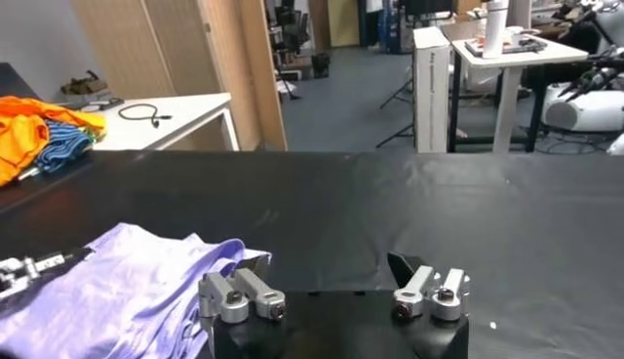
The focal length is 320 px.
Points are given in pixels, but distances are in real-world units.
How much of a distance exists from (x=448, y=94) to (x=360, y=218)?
0.938 m

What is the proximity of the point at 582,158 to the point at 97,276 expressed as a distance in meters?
0.735

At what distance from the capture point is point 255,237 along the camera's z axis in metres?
0.472

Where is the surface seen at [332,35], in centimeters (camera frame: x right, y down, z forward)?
(42.1, -333.8, 715.9)

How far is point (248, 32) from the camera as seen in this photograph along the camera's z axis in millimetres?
2262

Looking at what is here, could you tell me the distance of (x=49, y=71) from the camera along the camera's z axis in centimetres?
336.7

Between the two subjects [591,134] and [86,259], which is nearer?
[86,259]

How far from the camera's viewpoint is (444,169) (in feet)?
1.839

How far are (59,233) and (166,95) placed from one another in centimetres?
209.2

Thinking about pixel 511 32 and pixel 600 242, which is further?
pixel 511 32

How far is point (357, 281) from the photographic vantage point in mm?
374

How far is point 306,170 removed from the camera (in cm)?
63.4

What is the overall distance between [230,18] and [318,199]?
2078 millimetres

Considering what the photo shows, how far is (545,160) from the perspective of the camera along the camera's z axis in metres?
0.539

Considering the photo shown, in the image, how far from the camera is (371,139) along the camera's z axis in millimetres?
2737

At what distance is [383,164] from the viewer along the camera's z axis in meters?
0.610

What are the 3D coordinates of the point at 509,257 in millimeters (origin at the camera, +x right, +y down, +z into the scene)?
(228, 84, 373)

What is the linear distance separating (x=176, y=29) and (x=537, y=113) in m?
2.375

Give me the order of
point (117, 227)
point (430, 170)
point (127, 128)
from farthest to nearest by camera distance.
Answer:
point (127, 128), point (430, 170), point (117, 227)

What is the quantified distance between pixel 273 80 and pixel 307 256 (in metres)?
1.963

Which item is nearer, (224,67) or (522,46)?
(522,46)

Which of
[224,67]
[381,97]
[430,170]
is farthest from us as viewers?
[381,97]

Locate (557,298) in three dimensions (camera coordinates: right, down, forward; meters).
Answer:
(0.245, 0.114, 0.319)
